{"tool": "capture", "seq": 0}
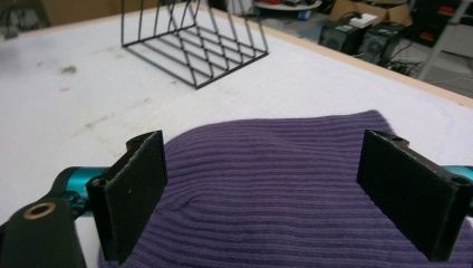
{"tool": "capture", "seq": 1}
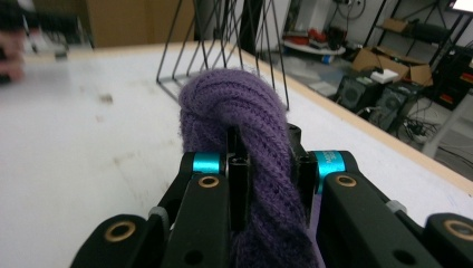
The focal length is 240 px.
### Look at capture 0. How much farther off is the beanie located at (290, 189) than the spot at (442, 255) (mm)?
123 millimeters.

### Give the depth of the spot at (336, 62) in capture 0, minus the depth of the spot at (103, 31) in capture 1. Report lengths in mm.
-1279 millimeters.

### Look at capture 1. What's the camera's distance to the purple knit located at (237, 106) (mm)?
97 millimeters.

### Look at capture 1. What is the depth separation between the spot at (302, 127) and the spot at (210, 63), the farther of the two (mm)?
175 millimeters.

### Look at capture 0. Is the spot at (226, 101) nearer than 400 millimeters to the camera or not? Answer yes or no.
Yes.

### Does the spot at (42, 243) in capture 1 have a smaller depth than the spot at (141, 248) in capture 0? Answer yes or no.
No.

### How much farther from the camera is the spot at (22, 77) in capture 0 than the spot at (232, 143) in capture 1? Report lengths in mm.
224 millimeters.

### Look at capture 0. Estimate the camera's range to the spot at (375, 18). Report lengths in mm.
1510 millimeters.

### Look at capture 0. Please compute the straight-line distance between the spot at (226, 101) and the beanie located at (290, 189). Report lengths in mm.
149 millimeters.

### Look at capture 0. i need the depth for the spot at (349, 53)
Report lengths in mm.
1510 millimeters.

